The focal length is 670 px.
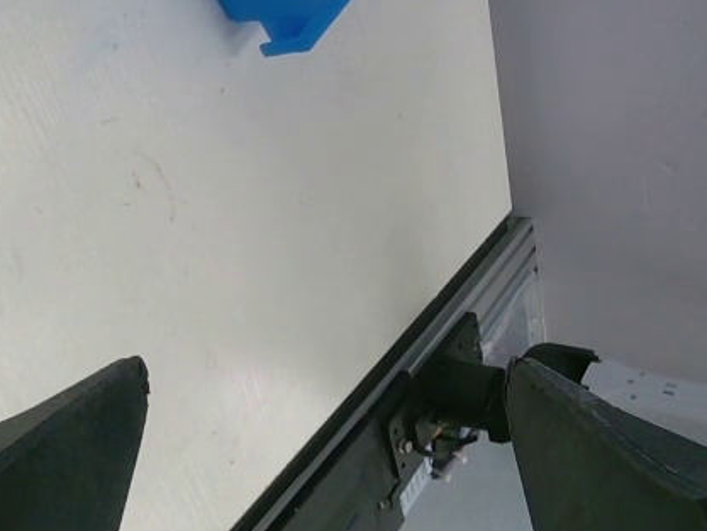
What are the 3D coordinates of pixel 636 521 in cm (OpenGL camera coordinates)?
(3.6, -3.3, -8.5)

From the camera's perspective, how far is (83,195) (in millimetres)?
325

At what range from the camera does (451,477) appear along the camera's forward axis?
0.71 meters

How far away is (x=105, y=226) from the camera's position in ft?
1.10

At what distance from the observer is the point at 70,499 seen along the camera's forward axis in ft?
0.34

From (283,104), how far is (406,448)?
1.096 feet

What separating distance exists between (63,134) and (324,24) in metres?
0.15

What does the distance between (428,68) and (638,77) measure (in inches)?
10.38

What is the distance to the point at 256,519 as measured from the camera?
45.3 cm

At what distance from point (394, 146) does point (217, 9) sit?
217 mm

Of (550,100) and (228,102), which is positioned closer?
(228,102)

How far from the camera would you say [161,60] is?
14.20 inches

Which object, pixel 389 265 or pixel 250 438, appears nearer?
pixel 250 438

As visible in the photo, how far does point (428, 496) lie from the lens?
66.3cm

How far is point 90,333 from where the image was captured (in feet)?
1.09

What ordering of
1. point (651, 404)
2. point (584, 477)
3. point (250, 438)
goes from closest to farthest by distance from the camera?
point (584, 477)
point (250, 438)
point (651, 404)

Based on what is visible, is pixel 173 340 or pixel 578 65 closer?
pixel 173 340

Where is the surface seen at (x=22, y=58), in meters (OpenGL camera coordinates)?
(-0.148, 0.093, -0.296)

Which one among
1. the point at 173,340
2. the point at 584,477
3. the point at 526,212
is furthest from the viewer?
the point at 526,212

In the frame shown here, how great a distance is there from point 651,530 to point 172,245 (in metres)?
0.33

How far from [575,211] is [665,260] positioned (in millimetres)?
119

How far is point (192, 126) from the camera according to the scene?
0.38m

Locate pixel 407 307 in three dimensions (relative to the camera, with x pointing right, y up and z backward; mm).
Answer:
(49, -39, -610)
